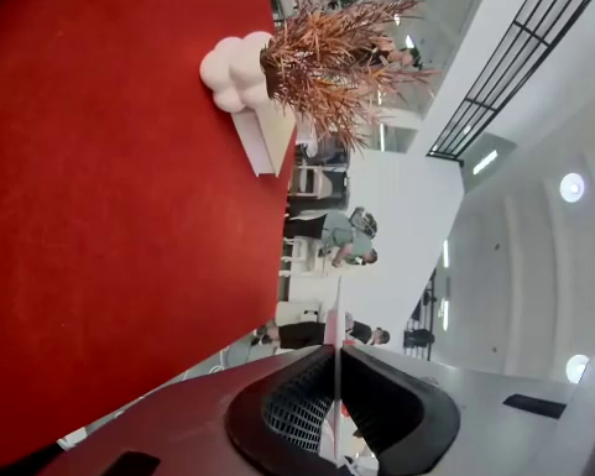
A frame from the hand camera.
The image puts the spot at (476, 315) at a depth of 11.0 feet.
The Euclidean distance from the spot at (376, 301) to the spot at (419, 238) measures 4.7 feet.
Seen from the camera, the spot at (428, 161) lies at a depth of 10.9 feet.
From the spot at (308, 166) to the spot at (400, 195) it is 6.7 feet.
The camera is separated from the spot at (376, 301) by 9.5 feet.
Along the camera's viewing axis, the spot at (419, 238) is 9.9 feet out.
